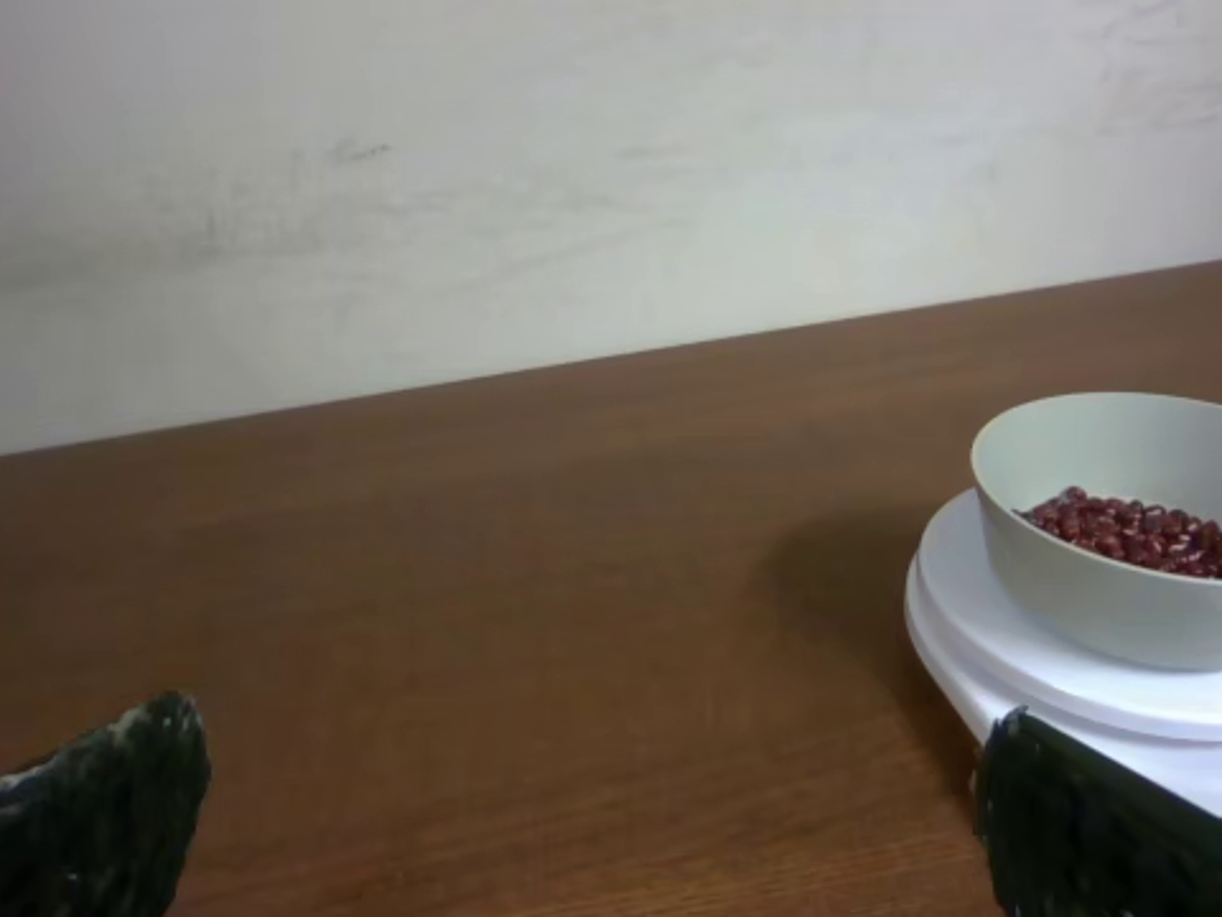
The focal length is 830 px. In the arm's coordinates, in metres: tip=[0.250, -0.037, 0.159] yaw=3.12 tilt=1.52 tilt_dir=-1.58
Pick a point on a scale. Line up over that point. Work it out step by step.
Scale: at (1141, 683)
Spot straight below the gripper: below the picture
Gap right in the picture ~ 0.153 m
Gap up in the picture ~ 0.125 m
Picture right, in the arm's axes = (cos(yaw), sin(yaw)) = (cos(3.12), sin(3.12)) = (-1.000, 0.022)
Picture up, in the arm's axes = (-sin(yaw), cos(yaw)) = (-0.022, -1.000)
Move = gap right * picture right + gap up * picture up = 0.153 * (-1.000, 0.022) + 0.125 * (-0.022, -1.000) = (-0.156, -0.122) m
New position = tip + move = (0.250, -0.037) + (-0.156, -0.122) = (0.094, -0.159) m
Length of the move = sqrt((-0.156)**2 + (-0.122)**2) = 0.198 m
Lined up to begin with (within 0.02 m)? 0.198 >= 0.02, so no
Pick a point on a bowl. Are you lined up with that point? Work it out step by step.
Bowl: at (1182, 523)
Spot straight below the gripper: below the picture
Gap right in the picture ~ 0.196 m
Gap up in the picture ~ 0.183 m
Picture right, in the arm's axes = (cos(yaw), sin(yaw)) = (cos(3.12), sin(3.12)) = (-1.000, 0.022)
Picture up, in the arm's axes = (-sin(yaw), cos(yaw)) = (-0.022, -1.000)
Move = gap right * picture right + gap up * picture up = 0.196 * (-1.000, 0.022) + 0.183 * (-0.022, -1.000) = (-0.200, -0.179) m
New position = tip + move = (0.250, -0.037) + (-0.200, -0.179) = (0.050, -0.216) m
Length of the move = sqrt((-0.200)**2 + (-0.179)**2) = 0.268 m
Lined up (within 0.02 m)? 0.268 >= 0.02, so no
